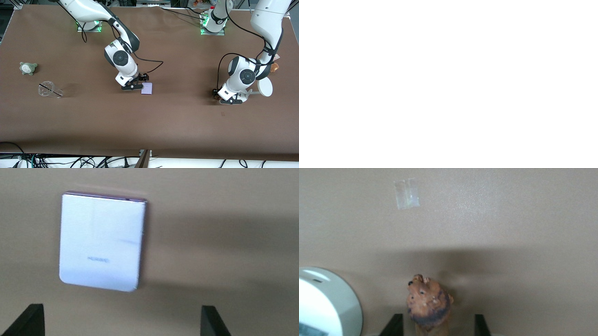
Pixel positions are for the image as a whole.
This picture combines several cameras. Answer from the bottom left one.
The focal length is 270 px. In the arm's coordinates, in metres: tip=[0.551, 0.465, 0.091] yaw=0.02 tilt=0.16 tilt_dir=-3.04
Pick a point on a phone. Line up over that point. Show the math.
Phone: pixel (104, 241)
Going straight down, the gripper lands at: (146, 265)
Error right in the image ≈ -0.034 m
Error up in the image ≈ 0.028 m
Image right, in the arm's axes = (cos(yaw), sin(yaw)) = (cos(0.02), sin(0.02)) = (1.000, 0.020)
Image up, in the arm's axes = (-sin(yaw), cos(yaw)) = (-0.020, 1.000)
Move = error right * image right + error up * image up = -0.034 * (1.000, 0.020) + 0.028 * (-0.020, 1.000) = (-0.035, 0.027) m
Target = tip + move = (0.551, 0.465) + (-0.035, 0.027) = (0.516, 0.492) m
Length of the move = sqrt((-0.035)^2 + 0.027^2) = 0.044 m
Lined up before the move (within 0.02 m)? 0.044 >= 0.02, so no
